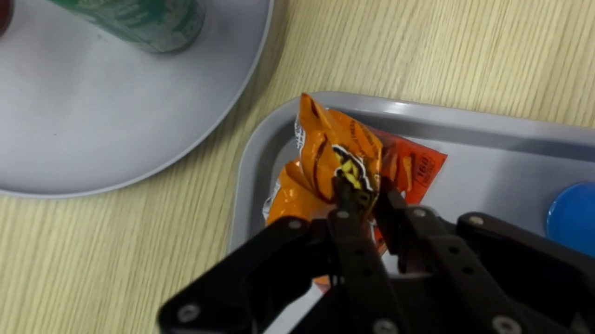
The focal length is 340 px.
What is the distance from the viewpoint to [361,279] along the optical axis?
8.3 cm

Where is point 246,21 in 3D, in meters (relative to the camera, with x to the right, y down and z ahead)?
(-0.033, -0.087, 0.207)

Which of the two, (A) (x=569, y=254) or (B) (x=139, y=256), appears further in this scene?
(B) (x=139, y=256)

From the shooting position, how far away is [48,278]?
221 mm

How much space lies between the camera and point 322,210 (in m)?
0.16

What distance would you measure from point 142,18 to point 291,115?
0.301ft

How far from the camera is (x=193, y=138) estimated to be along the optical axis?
0.21 metres

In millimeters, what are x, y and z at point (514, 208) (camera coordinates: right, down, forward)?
(145, 30, 230)

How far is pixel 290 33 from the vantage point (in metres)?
0.22

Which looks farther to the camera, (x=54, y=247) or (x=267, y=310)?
(x=54, y=247)

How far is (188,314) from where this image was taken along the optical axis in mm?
81

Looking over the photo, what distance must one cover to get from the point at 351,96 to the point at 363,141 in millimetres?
52

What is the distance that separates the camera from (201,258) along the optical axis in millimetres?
225

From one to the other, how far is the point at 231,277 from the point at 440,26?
0.678ft

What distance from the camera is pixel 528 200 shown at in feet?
0.75

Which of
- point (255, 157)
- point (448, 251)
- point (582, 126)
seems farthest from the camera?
point (582, 126)

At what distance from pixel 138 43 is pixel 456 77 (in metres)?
0.19

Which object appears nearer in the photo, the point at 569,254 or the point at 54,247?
the point at 569,254

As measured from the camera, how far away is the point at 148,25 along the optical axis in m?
0.15

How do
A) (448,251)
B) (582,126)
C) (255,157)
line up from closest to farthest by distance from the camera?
(448,251) → (255,157) → (582,126)

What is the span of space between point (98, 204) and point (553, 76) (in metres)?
0.31

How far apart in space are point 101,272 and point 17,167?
8.3 cm

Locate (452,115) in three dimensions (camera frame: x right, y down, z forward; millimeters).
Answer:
(93, -29, 208)
